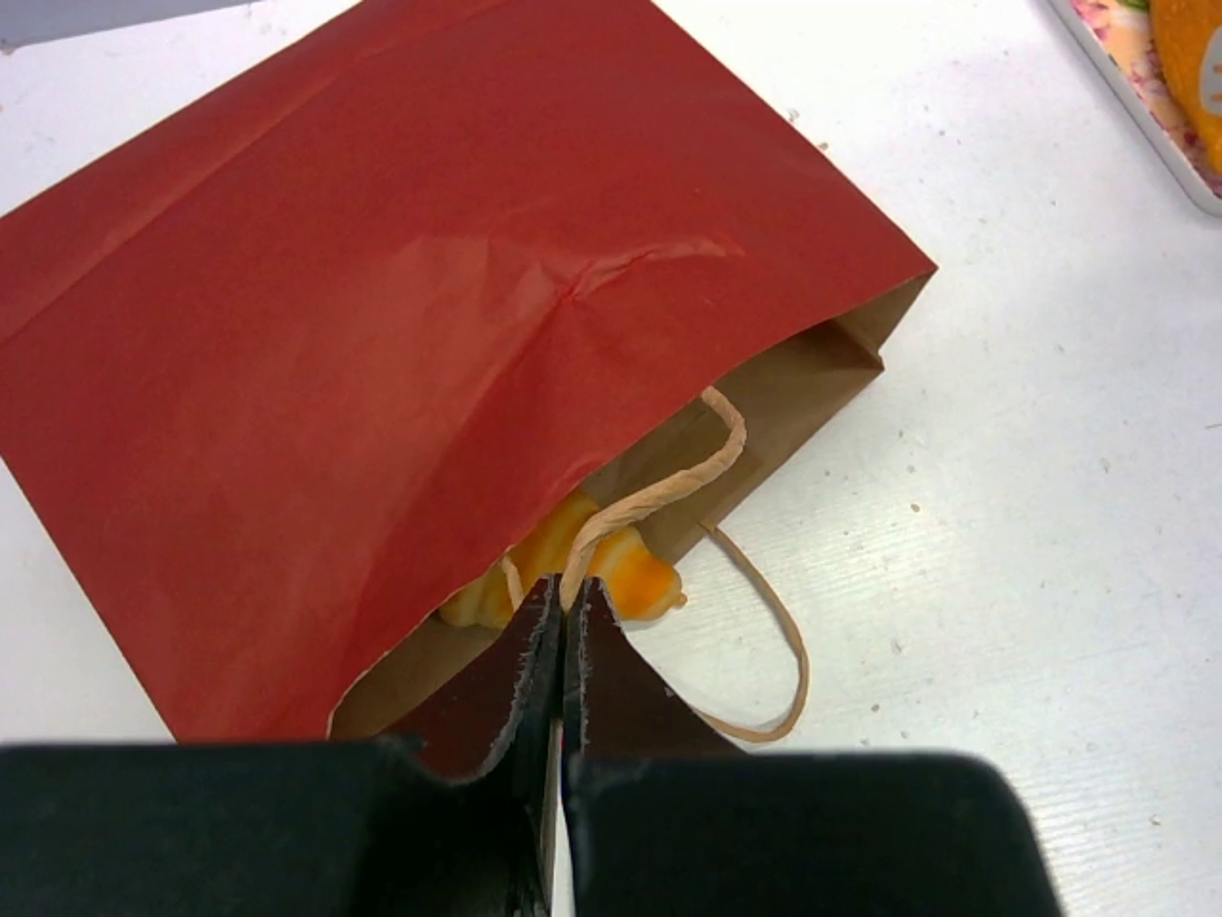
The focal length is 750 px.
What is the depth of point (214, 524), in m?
0.239
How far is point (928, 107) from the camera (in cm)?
44.2
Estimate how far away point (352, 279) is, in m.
0.253
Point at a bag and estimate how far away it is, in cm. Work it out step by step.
Location: (405, 287)
Opposite edges: (63, 553), (783, 121)
Span in pixels = √((783 − 63)² + (553 − 121)²) = 840 px
Actual span ≈ 29.9 cm
Distance = focal length × actual span / span in pixels = 750 × 29.9 / 840 = 26.7 cm
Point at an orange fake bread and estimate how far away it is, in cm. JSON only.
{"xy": [642, 583], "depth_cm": 32.2}
